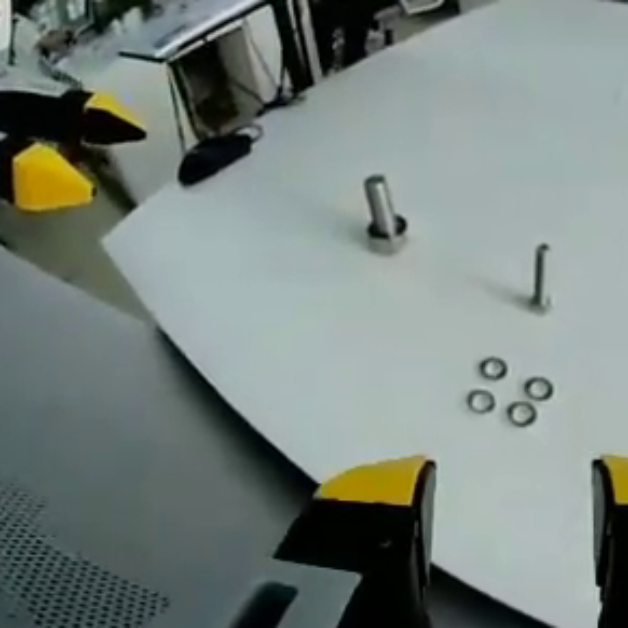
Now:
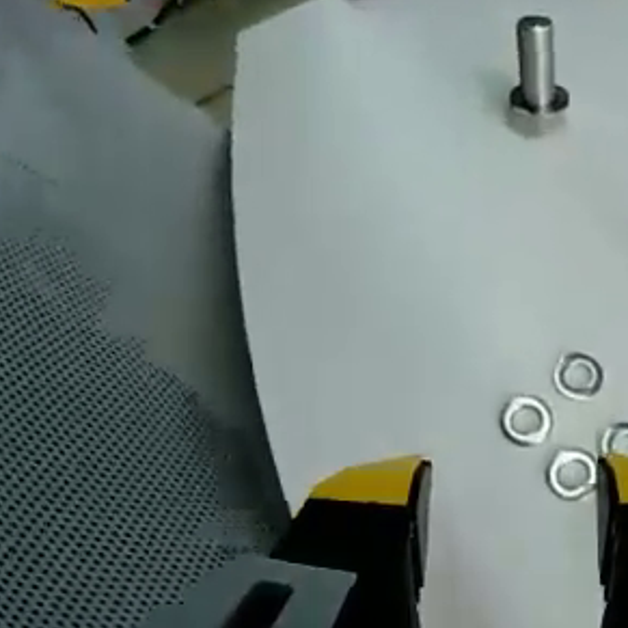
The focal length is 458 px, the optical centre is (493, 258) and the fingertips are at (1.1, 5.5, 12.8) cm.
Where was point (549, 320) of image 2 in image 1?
[451, 352]
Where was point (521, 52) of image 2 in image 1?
[370, 203]
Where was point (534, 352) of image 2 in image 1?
[460, 369]
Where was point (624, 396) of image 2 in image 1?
[523, 367]
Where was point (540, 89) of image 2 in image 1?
[388, 222]
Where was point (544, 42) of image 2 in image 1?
[383, 190]
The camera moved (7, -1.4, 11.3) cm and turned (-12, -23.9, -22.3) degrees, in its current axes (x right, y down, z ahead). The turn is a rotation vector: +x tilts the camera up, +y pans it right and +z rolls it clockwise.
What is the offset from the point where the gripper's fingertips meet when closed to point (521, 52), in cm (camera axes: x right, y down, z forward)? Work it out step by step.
Match in image 1: (370, 203)
Lens distortion: large, but it has little effect on this depth
Corrected for the turn = (370, 203) rotated by (12, 23.9, 22.3) degrees = (610, 97)
Disparity in x = 610 - 521 = 89 px
Pixels from centre = 610 - 493 = 117 px
Depth = (focal length × move right - pixels from centre × move ahead) / disparity = (458 × 7 - 117 × 11.3) / 89 = (3206 - 1322.1) / 89 = 1883.9 / 89 = 21.2 cm
Right of the camera ≈ 1.4 cm
Down from the camera ≈ -10.3 cm
Offset = (right, down, depth) - fingertips = (1.4, -10.3, 21.2) - (1.1, 5.5, 12.8) = (0.3, -15.8, 8.4) cm
If I closed now, would that point be between the fingertips? no
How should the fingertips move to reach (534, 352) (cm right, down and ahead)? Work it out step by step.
Match in image 1: (460, 369)
Lens distortion: small
Corrected for the turn = (460, 369) rotated by (12, 23.9, 22.3) degrees = (629, 291)
Disparity in x = 629 - 534 = 95 px
Pixels from centre = 629 - 493 = 136 px
Depth = (focal length × move right - pixels from centre × move ahead) / disparity = (458 × 7 - 136 × 11.3) / 95 = (3206 - 1536.8) / 95 = 1669.2 / 95 = 17.6 cm
Right of the camera = (x - centre x) × depth / focal length = (534 - 493) × 17.6 / 458 = 1.6 cm
Down from the camera = (y - centre y) × depth / focal length = (352 - 258) × 17.6 / 458 = 3.6 cm
Offset = (right, down, depth) - fingertips = (1.6, 3.6, 17.6) - (1.1, 5.5, 12.8) = (0.5, -1.9, 4.8) cm
If I closed now, would that point be between the fingertips? no
